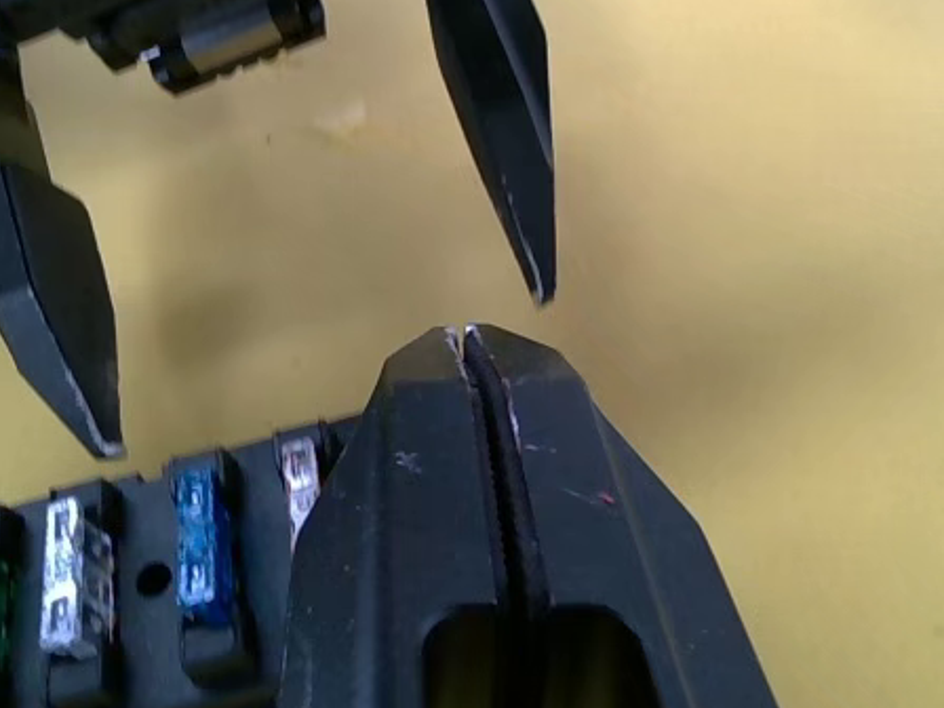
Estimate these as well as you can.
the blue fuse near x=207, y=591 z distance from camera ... 10 cm
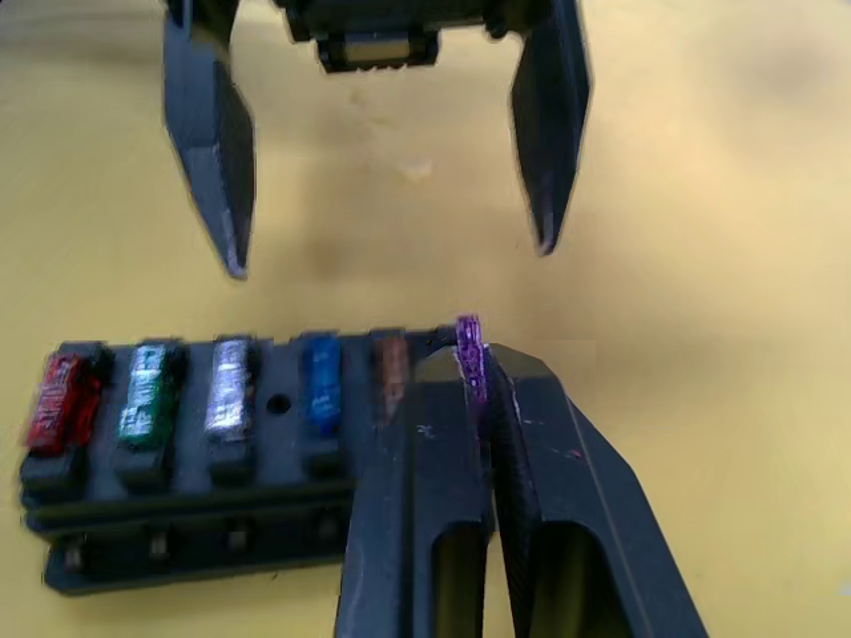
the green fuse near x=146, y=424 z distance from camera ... 10 cm
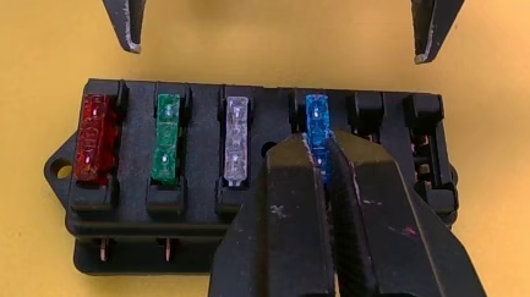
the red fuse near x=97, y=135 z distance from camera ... 12 cm
